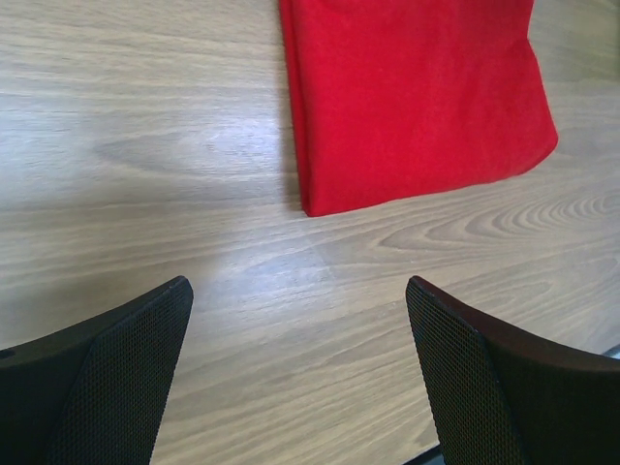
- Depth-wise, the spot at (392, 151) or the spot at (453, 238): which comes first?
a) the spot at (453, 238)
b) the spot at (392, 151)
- b
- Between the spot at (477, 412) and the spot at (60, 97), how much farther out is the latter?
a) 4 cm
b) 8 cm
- b
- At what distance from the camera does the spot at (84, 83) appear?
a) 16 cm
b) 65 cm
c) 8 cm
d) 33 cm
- a
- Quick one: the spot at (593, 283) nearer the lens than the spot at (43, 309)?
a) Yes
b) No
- b
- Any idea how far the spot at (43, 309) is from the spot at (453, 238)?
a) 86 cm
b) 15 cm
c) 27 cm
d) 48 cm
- c
